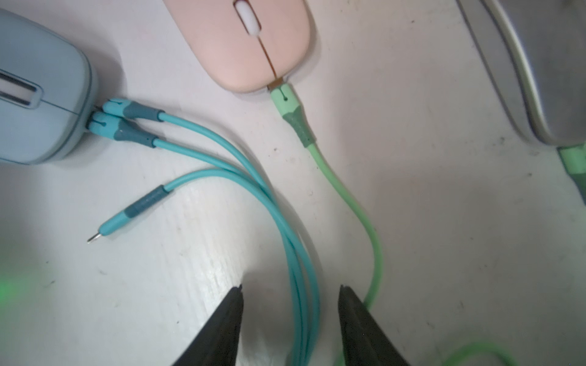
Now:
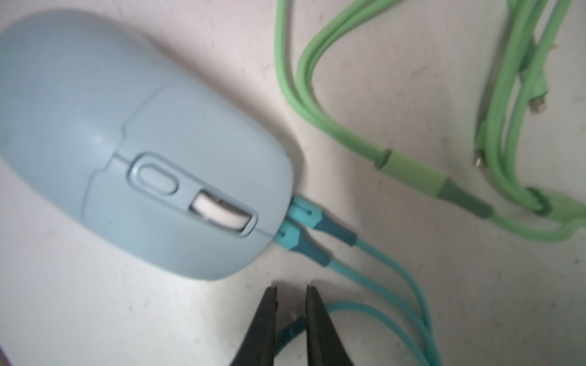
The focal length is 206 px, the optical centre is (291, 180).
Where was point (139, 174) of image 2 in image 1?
out of view
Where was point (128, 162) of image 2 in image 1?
out of view
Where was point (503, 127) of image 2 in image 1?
out of view
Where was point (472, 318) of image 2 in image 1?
out of view
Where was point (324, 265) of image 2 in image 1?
moved
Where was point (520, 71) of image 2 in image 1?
out of view
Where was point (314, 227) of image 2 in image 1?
moved
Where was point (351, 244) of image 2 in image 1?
moved
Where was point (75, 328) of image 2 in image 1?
out of view
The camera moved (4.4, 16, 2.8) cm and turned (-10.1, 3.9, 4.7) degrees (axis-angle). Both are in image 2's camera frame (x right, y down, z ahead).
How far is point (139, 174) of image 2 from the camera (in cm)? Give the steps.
Match in image 1: out of view, so can't triangulate
Depth ≈ 5.9 cm
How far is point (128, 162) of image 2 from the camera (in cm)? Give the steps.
Match in image 1: out of view, so can't triangulate
Depth ≈ 5.8 cm
